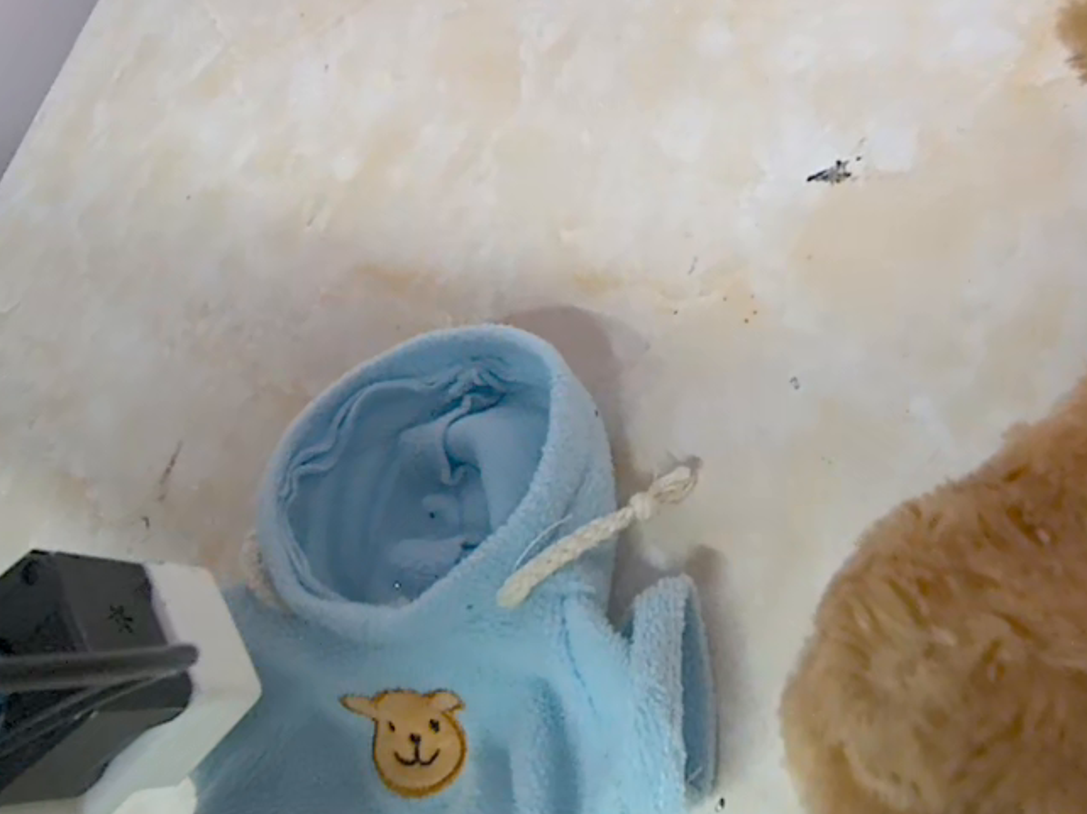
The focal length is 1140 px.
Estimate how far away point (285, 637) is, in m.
0.316
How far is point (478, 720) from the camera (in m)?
0.286
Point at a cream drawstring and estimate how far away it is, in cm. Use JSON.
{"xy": [671, 486], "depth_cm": 31.3}
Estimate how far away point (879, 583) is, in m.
0.152
